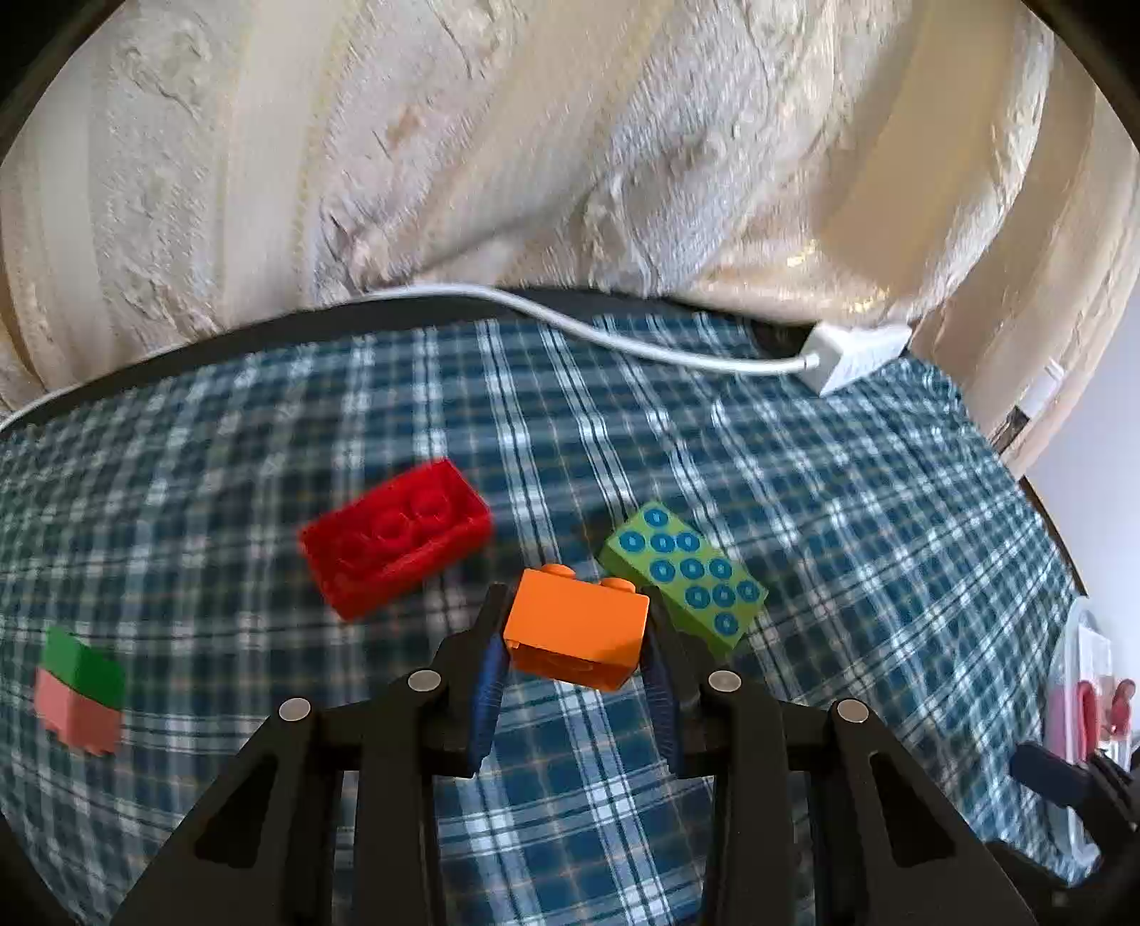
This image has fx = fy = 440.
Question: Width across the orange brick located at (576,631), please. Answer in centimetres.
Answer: 3.0 cm

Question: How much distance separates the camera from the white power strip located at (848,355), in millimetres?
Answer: 243 mm

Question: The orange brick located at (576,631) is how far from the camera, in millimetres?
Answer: 95 mm

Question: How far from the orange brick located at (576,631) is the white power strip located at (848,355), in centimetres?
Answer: 26.5 cm

